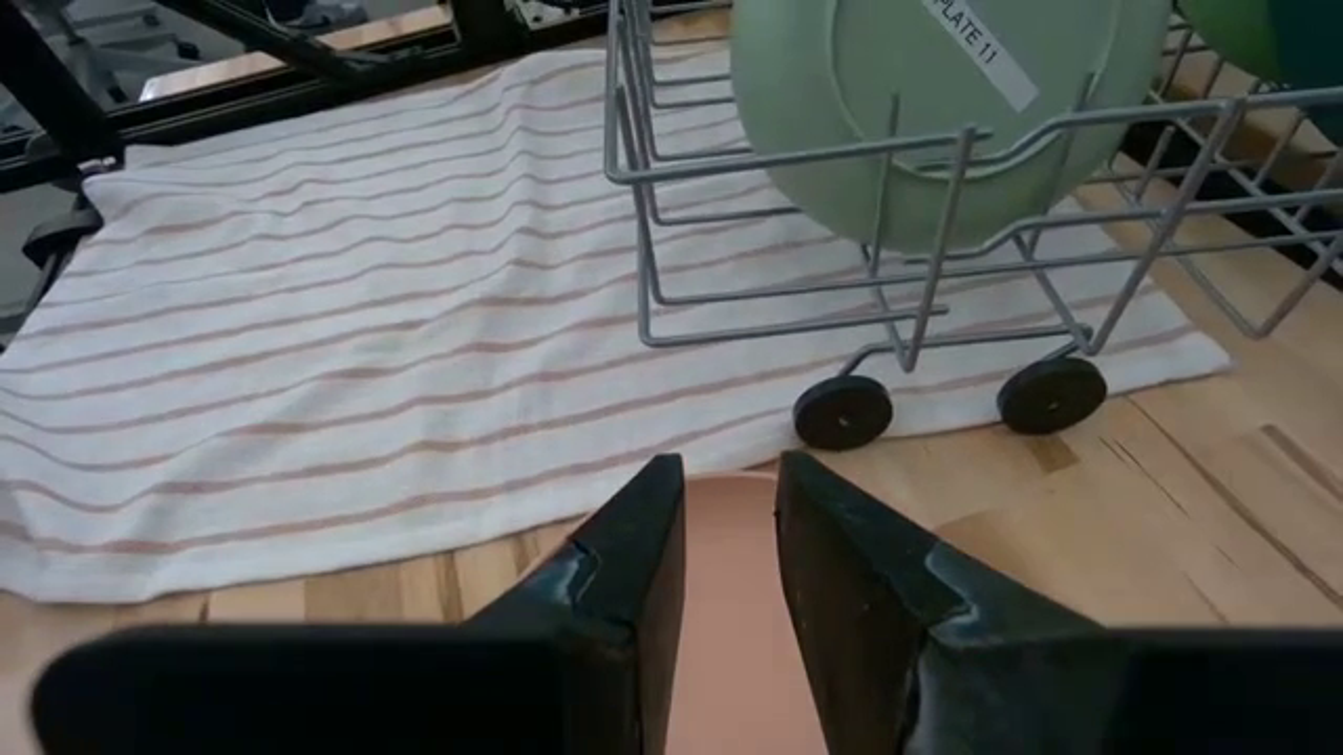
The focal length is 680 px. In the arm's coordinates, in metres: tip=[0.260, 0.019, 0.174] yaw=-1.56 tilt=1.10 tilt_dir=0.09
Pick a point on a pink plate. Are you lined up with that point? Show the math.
Pink plate: at (727, 577)
Spot straight below the gripper: below the picture
Offset right in the picture ≈ -0.017 m
Offset up in the picture ≈ 0.076 m
Picture right, in the arm's axes = (cos(yaw), sin(yaw)) = (cos(-1.56), sin(-1.56)) = (0.011, -1.000)
Picture up, in the arm's axes = (-sin(yaw), cos(yaw)) = (1.000, 0.011)
Move = offset right × picture right + offset up × picture up = -0.017 × (0.011, -1.000) + 0.076 × (1.000, 0.011) = (0.076, 0.018) m
Goal = tip + move = (0.260, 0.019) + (0.076, 0.018) = (0.336, 0.037) m
Length of the move = √(0.076² + 0.018²) = 0.078 m
Lined up (within 0.02 m)? 0.078 ≥ 0.02, so no
